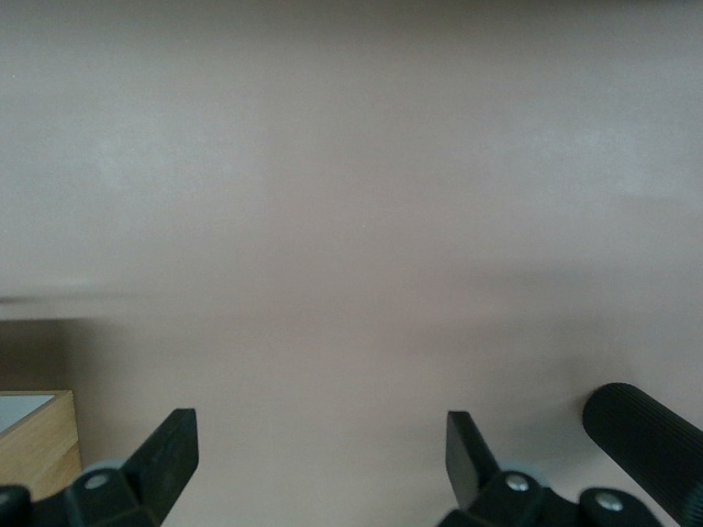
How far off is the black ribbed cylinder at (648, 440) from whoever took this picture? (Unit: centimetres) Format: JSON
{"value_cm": 47.3}
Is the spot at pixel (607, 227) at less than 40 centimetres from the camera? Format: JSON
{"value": false}
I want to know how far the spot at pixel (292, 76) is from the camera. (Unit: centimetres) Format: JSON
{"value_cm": 51.2}
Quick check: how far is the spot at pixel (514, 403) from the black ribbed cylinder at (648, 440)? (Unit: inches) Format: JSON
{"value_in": 6.2}
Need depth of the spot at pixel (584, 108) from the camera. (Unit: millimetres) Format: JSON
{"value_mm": 523}
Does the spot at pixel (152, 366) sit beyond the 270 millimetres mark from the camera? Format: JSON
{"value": true}
